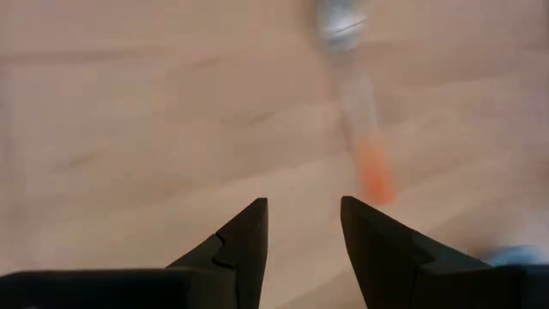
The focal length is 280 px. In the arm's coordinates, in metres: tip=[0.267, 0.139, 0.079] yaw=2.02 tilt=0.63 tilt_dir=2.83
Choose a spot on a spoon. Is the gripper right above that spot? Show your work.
Spoon: pixel (356, 94)
Where the gripper would land: (228, 195)
Gap right in the image ≈ 0.123 m
Gap up in the image ≈ 0.092 m
Image right, in the arm's axes = (cos(yaw), sin(yaw)) = (cos(2.02), sin(2.02)) = (-0.434, 0.901)
Image up, in the arm's axes = (-sin(yaw), cos(yaw)) = (-0.901, -0.434)
Move = gap right × image right + gap up × image up = 0.123 × (-0.434, 0.901) + 0.092 × (-0.901, -0.434) = (-0.136, 0.071) m
New position = tip + move = (0.267, 0.139) + (-0.136, 0.071) = (0.131, 0.210) m
Distance to move = √((-0.136)² + 0.071²) = 0.153 m
Lined up (within 0.02 m)? 0.153 ≥ 0.02, so no
